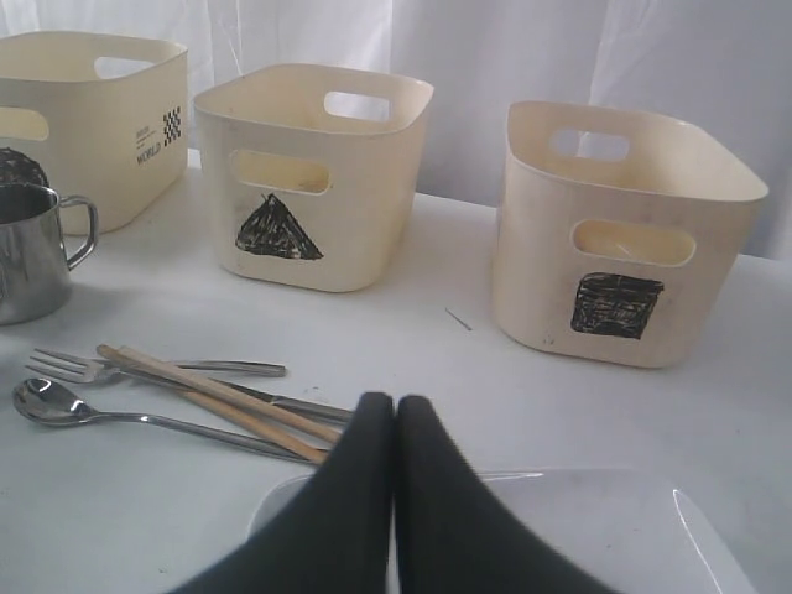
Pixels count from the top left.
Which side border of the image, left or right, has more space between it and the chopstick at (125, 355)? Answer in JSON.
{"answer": "right"}

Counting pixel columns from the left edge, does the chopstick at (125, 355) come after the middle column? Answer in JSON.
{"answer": "no"}

